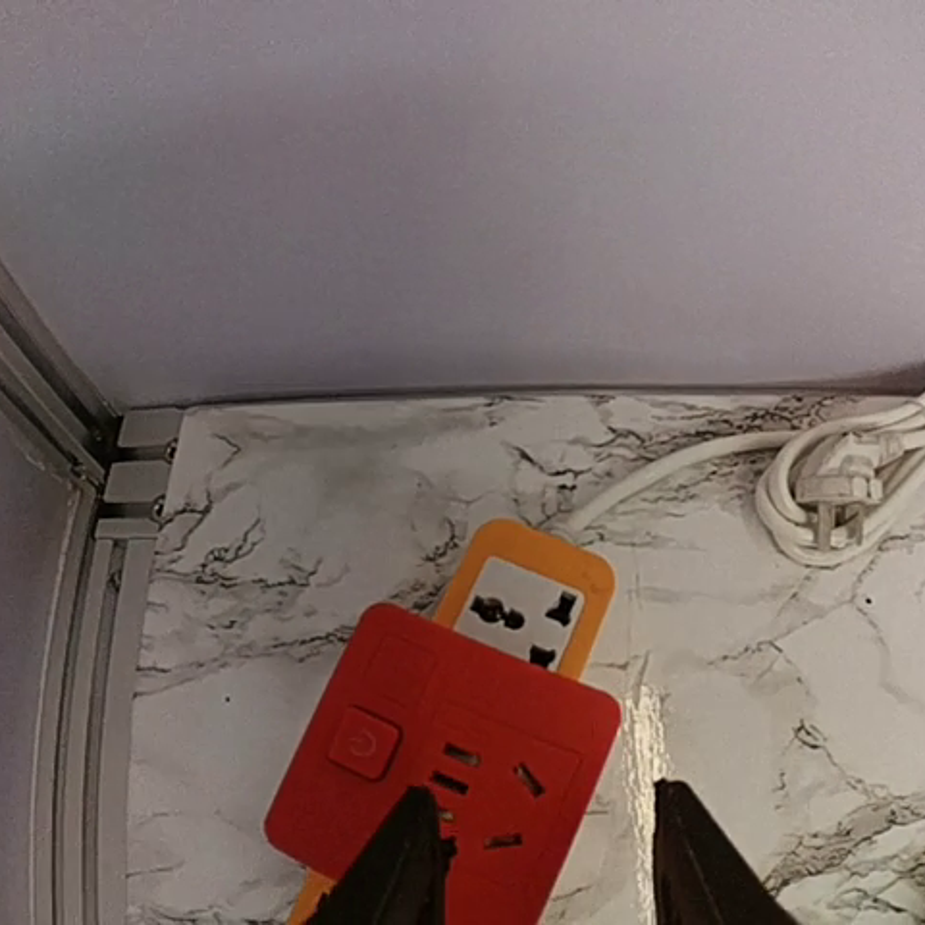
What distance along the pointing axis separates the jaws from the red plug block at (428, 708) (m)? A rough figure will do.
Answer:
0.03
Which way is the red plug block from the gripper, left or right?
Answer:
left
